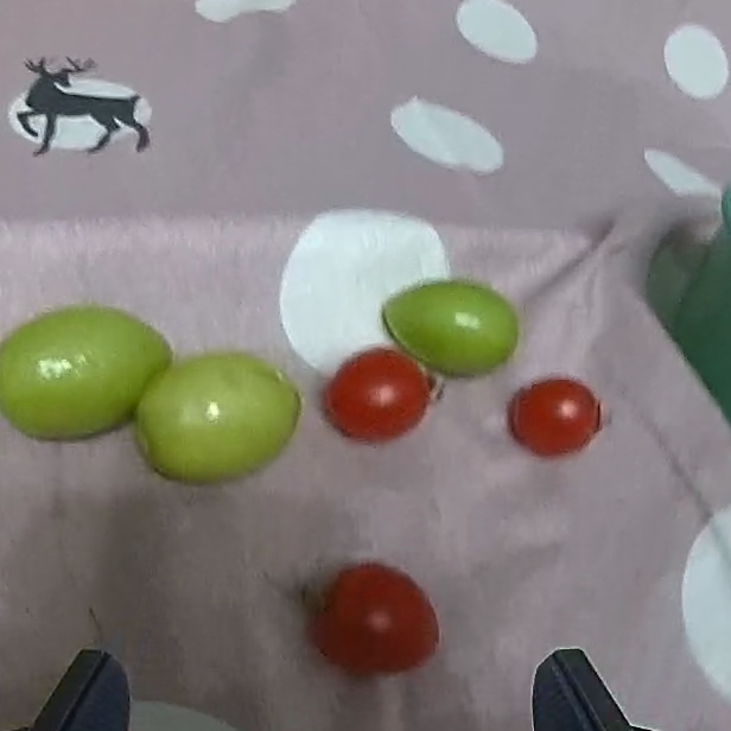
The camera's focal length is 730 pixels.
Verify: width of the red tomato at pixel (372, 624) > 2 centimeters?
yep
How much distance separates the camera from the green fruit at pixel (75, 373)?
~18.2 centimeters
How far away from the viewer does the red tomato at pixel (372, 624) sit?
~16.9 centimeters
